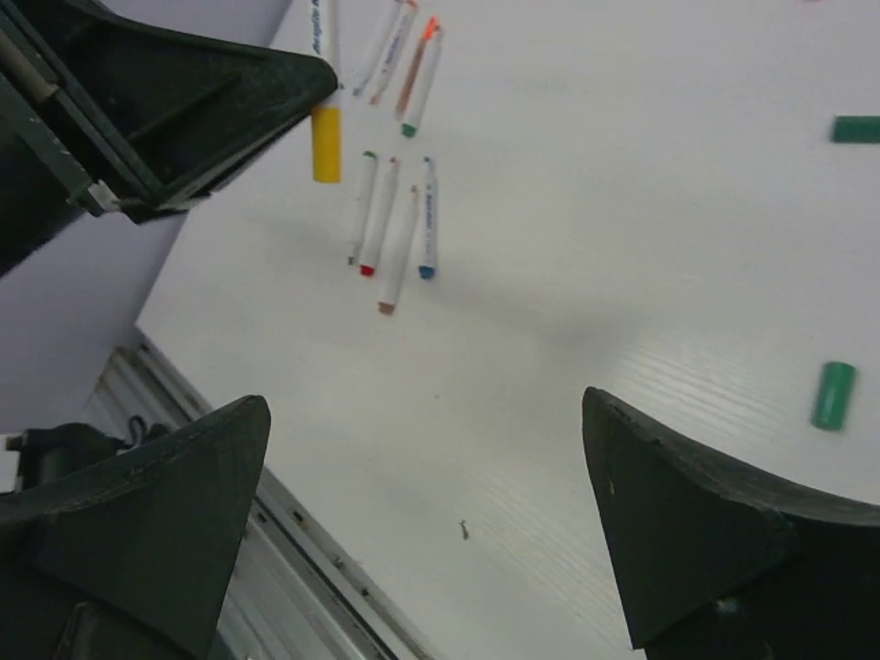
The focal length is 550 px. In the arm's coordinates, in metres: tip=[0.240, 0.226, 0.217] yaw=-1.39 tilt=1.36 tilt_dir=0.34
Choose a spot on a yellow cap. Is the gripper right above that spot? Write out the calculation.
Yellow cap: at (325, 116)
Going straight down, the gripper lands at: (642, 488)
Gap right in the image ≈ -0.045 m
Gap up in the image ≈ 0.127 m
Image right, in the arm's axes = (cos(yaw), sin(yaw)) = (cos(-1.39), sin(-1.39)) = (0.180, -0.984)
Image up, in the arm's axes = (-sin(yaw), cos(yaw)) = (0.984, 0.180)
Move = gap right × image right + gap up × image up = -0.045 × (0.180, -0.984) + 0.127 × (0.984, 0.180) = (0.117, 0.067) m
Target = tip + move = (0.240, 0.226) + (0.117, 0.067) = (0.357, 0.293) m
Length of the move = √(0.117² + 0.067²) = 0.135 m
Lined up (within 0.02 m)? 0.135 ≥ 0.02, so no
